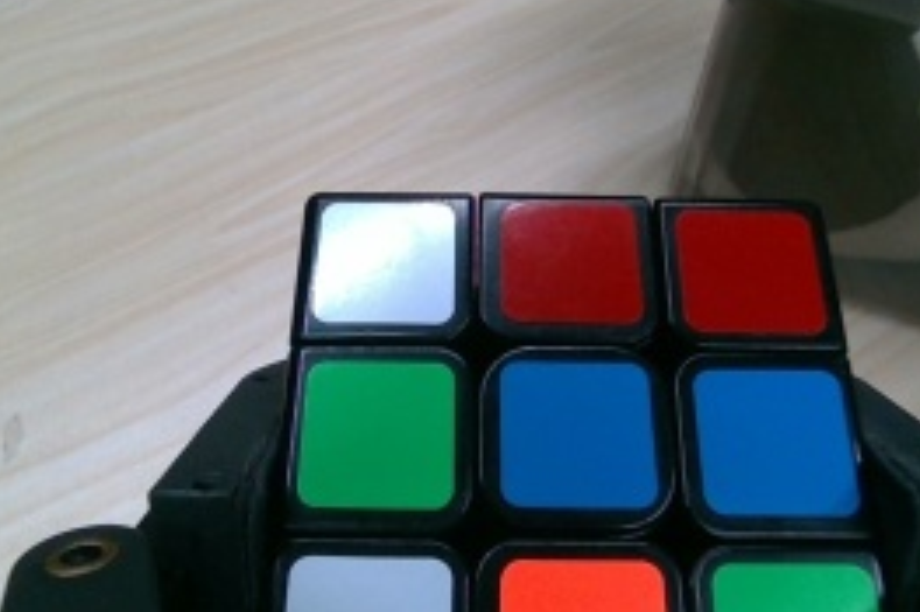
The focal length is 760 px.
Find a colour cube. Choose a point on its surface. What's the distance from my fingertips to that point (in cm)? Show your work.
Where the fingertips would meet: at (544, 425), depth ≈ 11.4 cm
Colour cube: at (575, 571), depth ≈ 7.3 cm
Forward = object depth − fingertip depth = 7.3 − 11.4 = -4.1 cm
Right of the fingertips ≈ 0.0 cm
Down from the fingertips ≈ 1.1 cm
Total distance = √(forward² + right² + down²) = √((-4.1)² + 0.0² + 1.1²) = 4.2 cm
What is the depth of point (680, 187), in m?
0.278
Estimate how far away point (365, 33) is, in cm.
33.6
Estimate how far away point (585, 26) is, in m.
0.344
